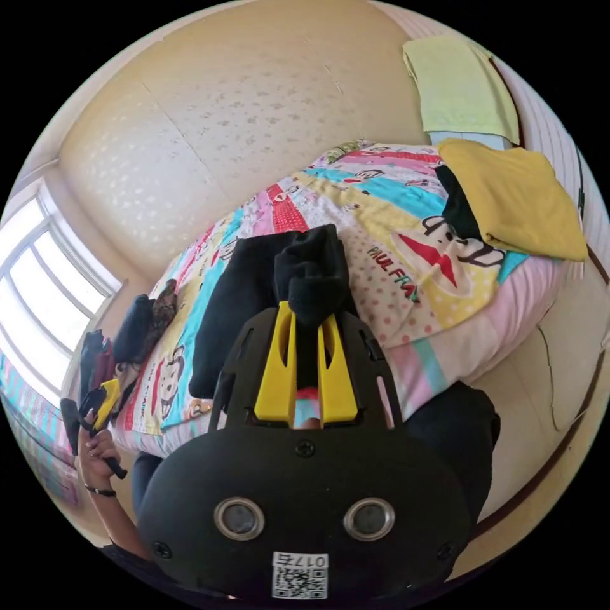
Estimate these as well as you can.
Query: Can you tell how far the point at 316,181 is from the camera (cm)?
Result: The depth is 73.1 centimeters.
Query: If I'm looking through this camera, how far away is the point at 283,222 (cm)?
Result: Around 52.5 centimeters.
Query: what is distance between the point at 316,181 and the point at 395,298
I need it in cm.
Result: ~82.3 centimeters
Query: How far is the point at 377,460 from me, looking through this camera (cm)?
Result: The point at 377,460 sits about 3.9 centimeters away.
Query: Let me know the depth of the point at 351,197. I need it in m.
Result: Roughly 0.432 meters.
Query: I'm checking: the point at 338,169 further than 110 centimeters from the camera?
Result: No
